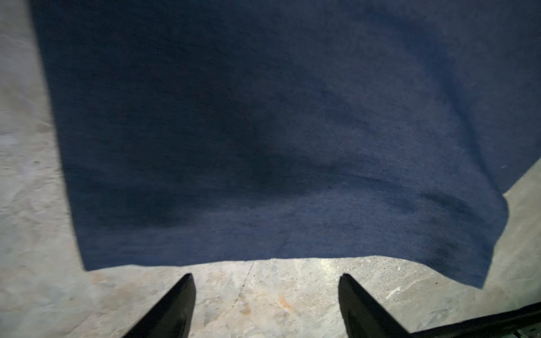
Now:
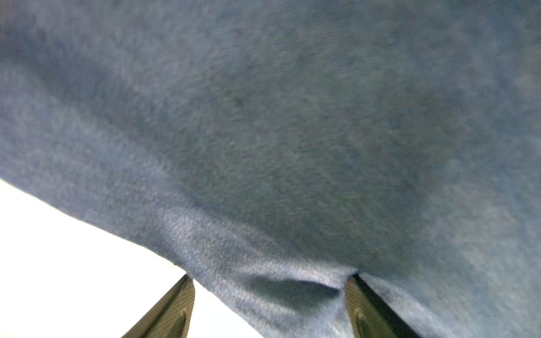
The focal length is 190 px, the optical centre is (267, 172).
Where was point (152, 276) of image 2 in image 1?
out of view
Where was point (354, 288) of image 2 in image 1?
moved
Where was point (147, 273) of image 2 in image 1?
out of view
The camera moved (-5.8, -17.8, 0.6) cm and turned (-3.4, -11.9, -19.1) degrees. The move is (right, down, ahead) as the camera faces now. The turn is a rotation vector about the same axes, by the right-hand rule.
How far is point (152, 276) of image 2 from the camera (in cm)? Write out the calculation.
Same point in image 1: out of view, so can't triangulate
Estimated depth ≈ 12.6 cm
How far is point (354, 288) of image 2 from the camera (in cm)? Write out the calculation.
Same point in image 1: it moved, so can't triangulate
Estimated depth ≈ 8.2 cm
